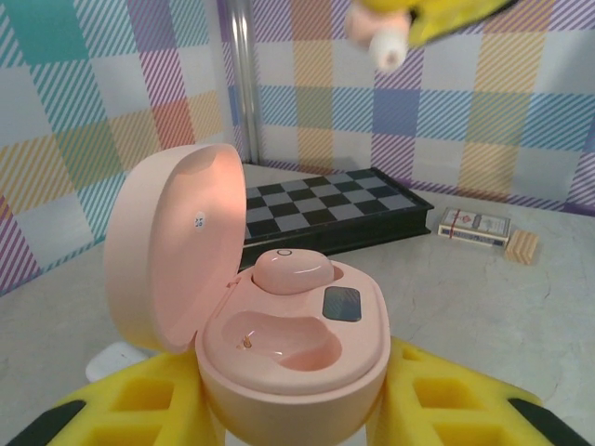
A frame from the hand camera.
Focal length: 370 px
Operator: Estimate the camera's range to the card box.
Robot: 50.7 cm
Operator: How far away from the viewer does the spot at pixel <455, 420> sit?
Robot: 5.5 cm
